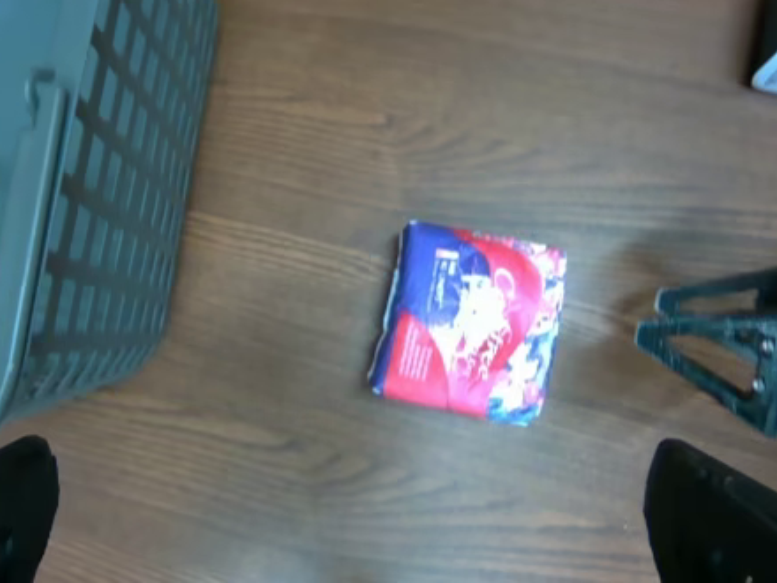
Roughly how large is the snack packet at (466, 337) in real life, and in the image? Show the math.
Real span ~ 12.9 cm
Opposite edges: (452, 410), (487, 235)
Span in the image = sqrt((487 - 452)**2 + (410 - 235)**2) = 178 px
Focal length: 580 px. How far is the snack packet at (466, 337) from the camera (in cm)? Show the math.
Depth = focal length * real span / span in the image = 580 * 12.9 / 178 = 42.0 cm
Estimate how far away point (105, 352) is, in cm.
33.8
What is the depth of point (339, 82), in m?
0.510
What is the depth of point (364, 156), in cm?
49.8
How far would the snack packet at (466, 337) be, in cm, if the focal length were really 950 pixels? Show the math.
Depth = focal length * real span / span in the image = 950 * 12.9 / 178 = 68.8 cm
